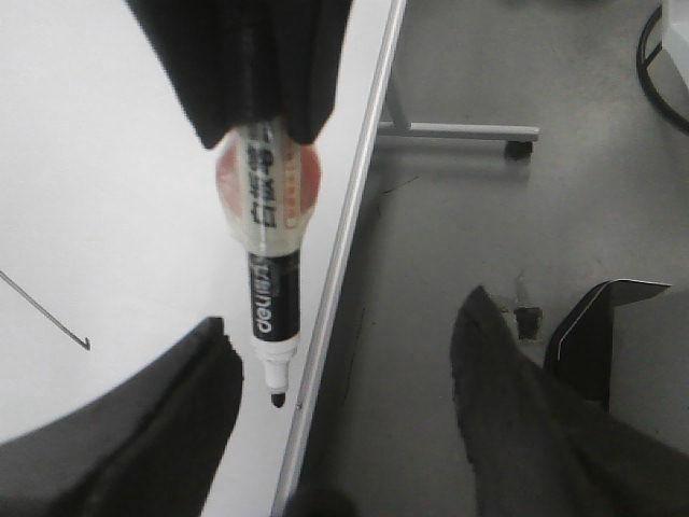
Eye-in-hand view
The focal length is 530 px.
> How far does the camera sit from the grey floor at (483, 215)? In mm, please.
1144 millimetres
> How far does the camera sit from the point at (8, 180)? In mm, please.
321 millimetres
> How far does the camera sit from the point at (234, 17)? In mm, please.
99 millimetres
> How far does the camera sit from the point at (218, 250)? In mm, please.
382 millimetres
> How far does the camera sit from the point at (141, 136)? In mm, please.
359 millimetres
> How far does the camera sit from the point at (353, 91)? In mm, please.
488 millimetres
